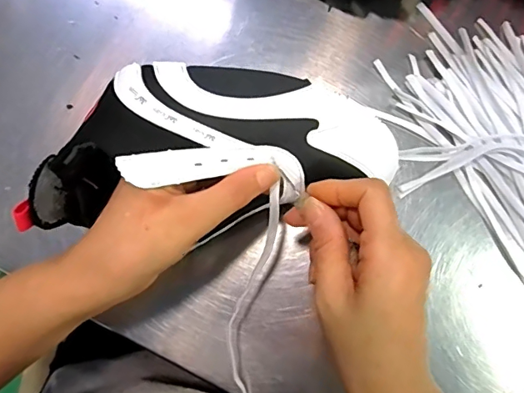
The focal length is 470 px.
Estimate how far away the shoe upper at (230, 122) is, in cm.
28.1
